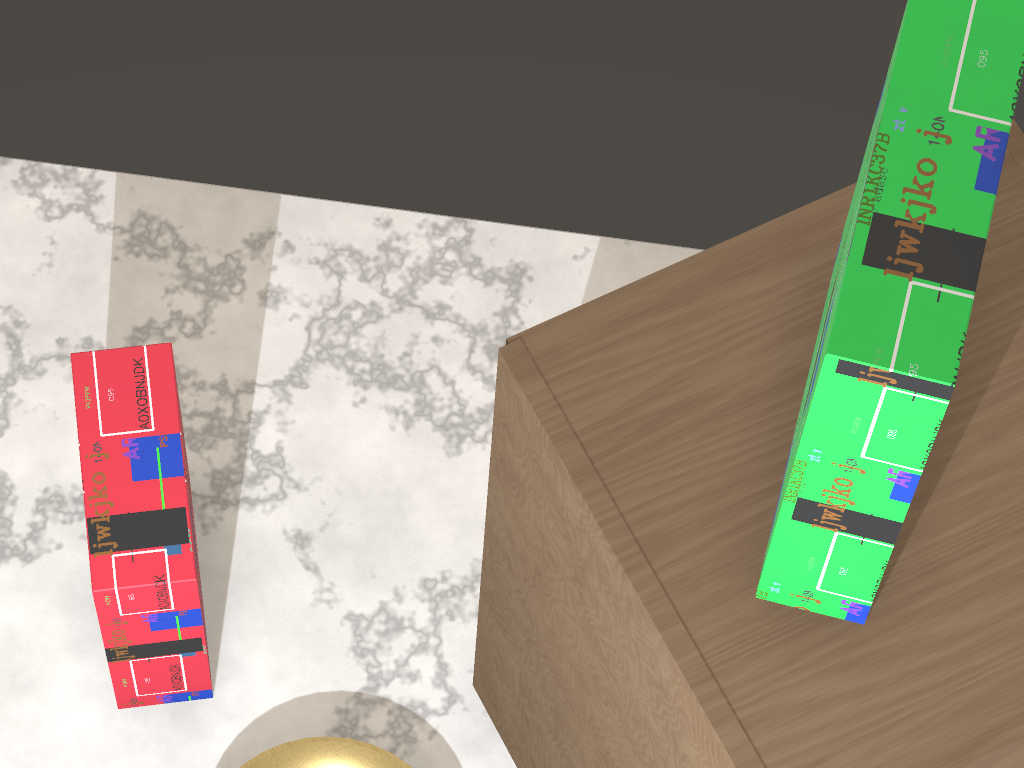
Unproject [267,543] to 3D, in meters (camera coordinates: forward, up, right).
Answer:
(2.118, -0.106, -0.163)

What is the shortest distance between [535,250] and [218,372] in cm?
23.9

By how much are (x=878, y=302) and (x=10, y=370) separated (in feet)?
3.174

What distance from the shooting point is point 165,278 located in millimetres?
2201

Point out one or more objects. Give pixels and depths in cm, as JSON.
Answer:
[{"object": "box", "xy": [896, 304], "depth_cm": 133.6}]

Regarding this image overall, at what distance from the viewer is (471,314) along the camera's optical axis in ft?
7.210

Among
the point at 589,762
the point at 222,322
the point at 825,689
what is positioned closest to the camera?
the point at 825,689

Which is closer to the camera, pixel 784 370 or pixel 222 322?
pixel 784 370

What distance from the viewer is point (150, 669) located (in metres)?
2.007

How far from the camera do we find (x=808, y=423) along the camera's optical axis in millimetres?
1386

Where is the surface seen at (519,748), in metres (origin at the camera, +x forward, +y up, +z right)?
(2.023, -0.232, 0.005)

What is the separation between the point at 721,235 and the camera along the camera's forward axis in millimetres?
3054

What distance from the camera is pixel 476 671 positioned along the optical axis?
204.9cm

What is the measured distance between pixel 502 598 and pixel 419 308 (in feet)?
1.219

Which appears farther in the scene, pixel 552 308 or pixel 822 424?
pixel 552 308

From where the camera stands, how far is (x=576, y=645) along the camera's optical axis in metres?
1.747

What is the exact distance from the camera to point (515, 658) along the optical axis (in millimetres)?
1916

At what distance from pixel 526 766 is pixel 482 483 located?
21.4 cm
